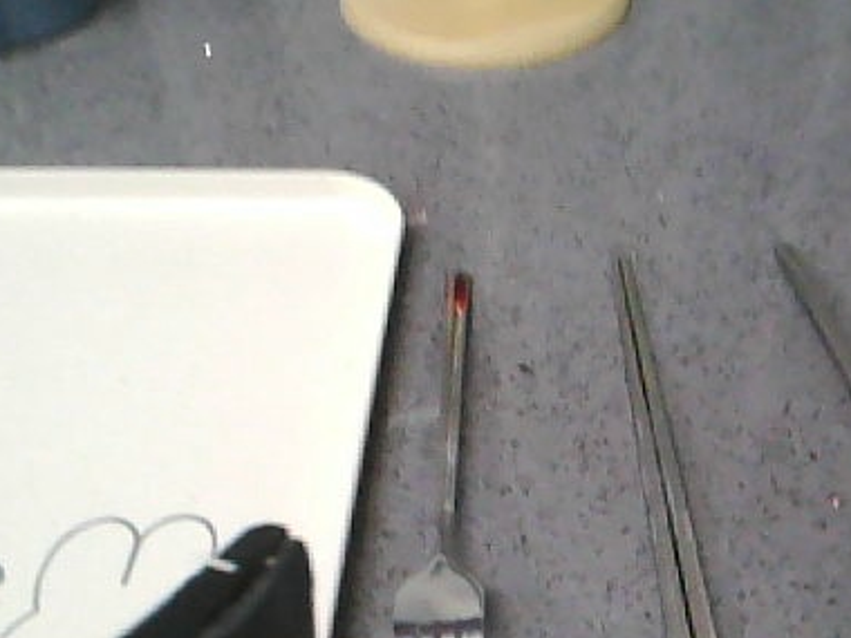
Prompt: Is the slim metal utensil handle at <457, 287> beyond where the jaws end up after a 4.5 inches advance along their pointing direction?
Response: yes

Prompt: Does the slim metal utensil handle at <457, 287> lie on the left-hand or right-hand side of the gripper?
Response: left

